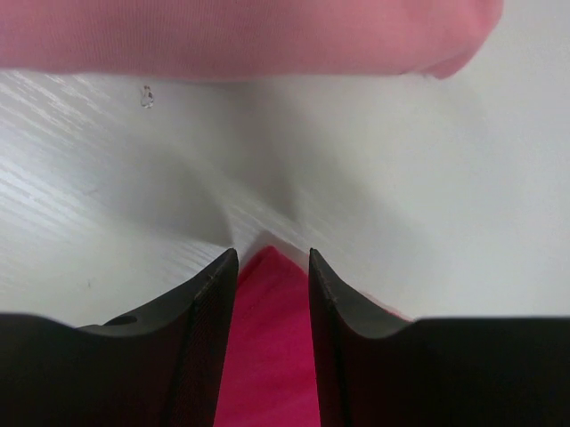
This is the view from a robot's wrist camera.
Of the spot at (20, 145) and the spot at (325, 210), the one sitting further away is the spot at (325, 210).
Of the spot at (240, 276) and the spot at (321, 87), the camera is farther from the spot at (240, 276).
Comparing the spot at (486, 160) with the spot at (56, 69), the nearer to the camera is the spot at (56, 69).
